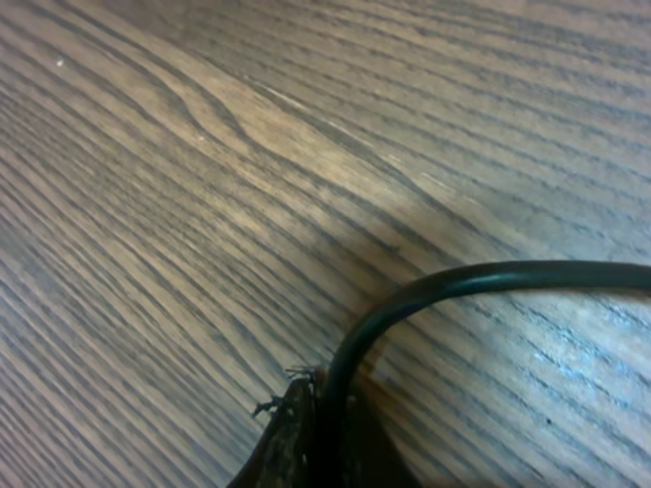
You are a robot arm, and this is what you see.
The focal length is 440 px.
From where this photo was taken, how far away is point column 87, row 86, in cm? Answer in JSON. -> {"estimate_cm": 13.8}
Looking at this photo, what's the depth of point column 625, row 27, in cm? Answer in JSON. -> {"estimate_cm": 10.2}
Depth to point column 42, row 347, please. [cm] Answer in JSON. -> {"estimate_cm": 12.3}
Camera-wise, point column 368, row 344 or point column 186, row 71, which is closer? Answer in JSON. -> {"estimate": "point column 368, row 344"}
Let me know the depth of point column 349, row 263. [cm] Answer in JSON. -> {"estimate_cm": 10.7}
From the camera, how far is point column 437, row 217, in cm? Answer in JSON. -> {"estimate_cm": 10.4}
